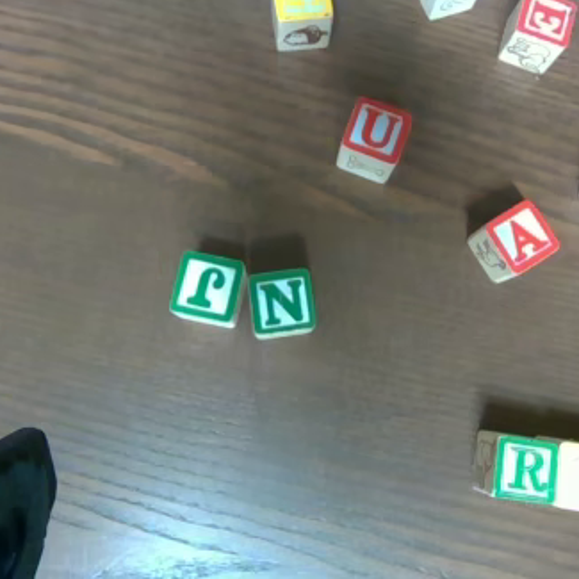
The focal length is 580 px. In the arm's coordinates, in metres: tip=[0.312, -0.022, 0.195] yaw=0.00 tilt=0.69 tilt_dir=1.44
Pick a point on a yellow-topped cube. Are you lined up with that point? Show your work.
Yellow-topped cube: at (300, 8)
Going straight down, the gripper lands at: (281, 417)
Gap right in the picture: about 0.001 m
Gap up in the picture: about 0.210 m
Picture right, in the arm's axes = (cos(yaw), sin(yaw)) = (cos(0.00), sin(0.00)) = (1.000, 0.000)
Picture up, in the arm's axes = (-sin(yaw), cos(yaw)) = (0.000, 1.000)
Move = gap right * picture right + gap up * picture up = 0.001 * (1.000, 0.000) + 0.210 * (0.000, 1.000) = (0.001, 0.210) m
New position = tip + move = (0.312, -0.022) + (0.001, 0.210) = (0.313, 0.188) m
Distance to move = sqrt(0.001^2 + 0.210^2) = 0.210 m
Lined up (within 0.02 m)? 0.210 >= 0.02, so no
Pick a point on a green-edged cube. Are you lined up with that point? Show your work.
Green-edged cube: at (517, 460)
Going straight down, the gripper lands at: (281, 417)
Gap right in the picture: about 0.109 m
Gap up in the picture: about -0.017 m
Picture right, in the arm's axes = (cos(yaw), sin(yaw)) = (cos(0.00), sin(0.00)) = (1.000, 0.000)
Picture up, in the arm's axes = (-sin(yaw), cos(yaw)) = (0.000, 1.000)
Move = gap right * picture right + gap up * picture up = 0.109 * (1.000, 0.000) + (-0.017) * (0.000, 1.000) = (0.109, -0.017) m
New position = tip + move = (0.312, -0.022) + (0.109, -0.017) = (0.421, -0.039) m
Distance to move = sqrt(0.109^2 + (-0.017)^2) = 0.110 m
Lined up (within 0.02 m)? 0.110 >= 0.02, so no
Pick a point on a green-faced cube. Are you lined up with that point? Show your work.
Green-faced cube: at (209, 278)
Going straight down, the gripper lands at: (281, 417)
Gap right in the picture: about -0.037 m
Gap up in the picture: about 0.064 m
Picture right, in the arm's axes = (cos(yaw), sin(yaw)) = (cos(0.00), sin(0.00)) = (1.000, 0.000)
Picture up, in the arm's axes = (-sin(yaw), cos(yaw)) = (0.000, 1.000)
Move = gap right * picture right + gap up * picture up = -0.037 * (1.000, 0.000) + 0.064 * (0.000, 1.000) = (-0.037, 0.064) m
New position = tip + move = (0.312, -0.022) + (-0.037, 0.064) = (0.275, 0.042) m
Distance to move = sqrt((-0.037)^2 + 0.064^2) = 0.074 m
Lined up (within 0.02 m)? 0.074 >= 0.02, so no
